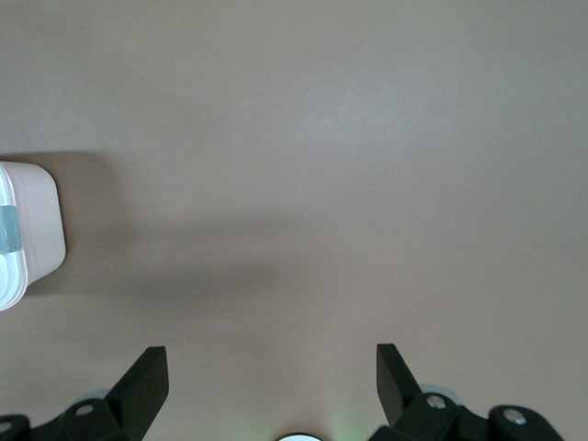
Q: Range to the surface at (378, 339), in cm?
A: roughly 66.6 cm
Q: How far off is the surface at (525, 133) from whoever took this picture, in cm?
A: roughly 59.3 cm
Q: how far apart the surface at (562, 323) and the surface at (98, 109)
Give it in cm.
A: roughly 91.5 cm
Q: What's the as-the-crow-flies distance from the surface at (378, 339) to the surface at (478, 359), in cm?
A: roughly 19.4 cm
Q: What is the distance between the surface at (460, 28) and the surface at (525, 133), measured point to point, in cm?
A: roughly 20.6 cm
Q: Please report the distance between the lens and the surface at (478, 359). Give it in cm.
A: roughly 66.9 cm
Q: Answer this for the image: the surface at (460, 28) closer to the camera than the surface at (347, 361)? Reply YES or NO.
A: YES
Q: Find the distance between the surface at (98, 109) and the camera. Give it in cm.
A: roughly 60.3 cm
